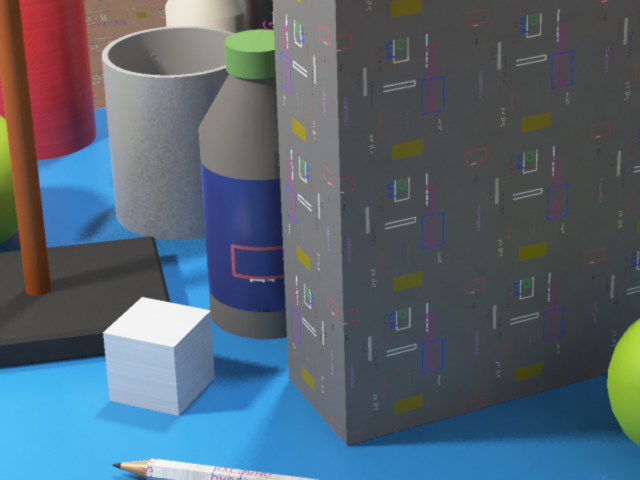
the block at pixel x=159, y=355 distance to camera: 30.2in
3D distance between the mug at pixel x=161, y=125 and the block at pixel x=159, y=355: 7.0in
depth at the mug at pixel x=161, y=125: 35.7in
